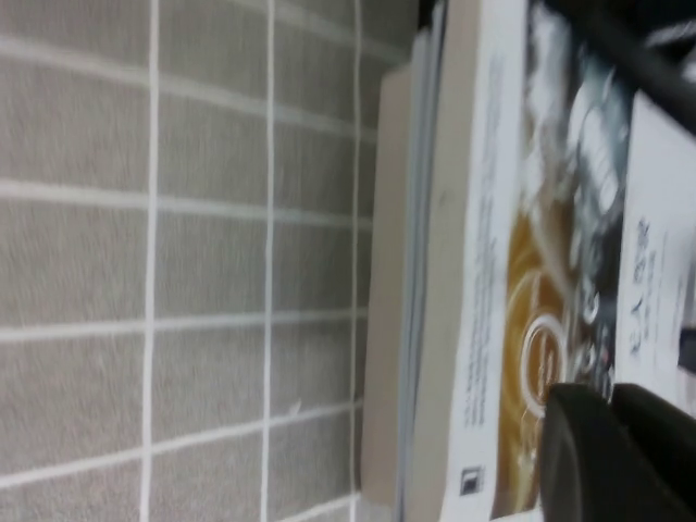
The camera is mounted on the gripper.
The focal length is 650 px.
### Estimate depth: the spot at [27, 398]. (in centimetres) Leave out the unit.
20.0

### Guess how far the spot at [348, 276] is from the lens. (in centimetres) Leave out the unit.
30.6

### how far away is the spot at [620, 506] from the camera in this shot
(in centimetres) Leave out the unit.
7.4

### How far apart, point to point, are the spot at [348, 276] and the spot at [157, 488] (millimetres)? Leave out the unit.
125

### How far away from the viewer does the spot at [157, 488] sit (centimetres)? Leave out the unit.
22.9

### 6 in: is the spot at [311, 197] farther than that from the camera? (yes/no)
Yes.

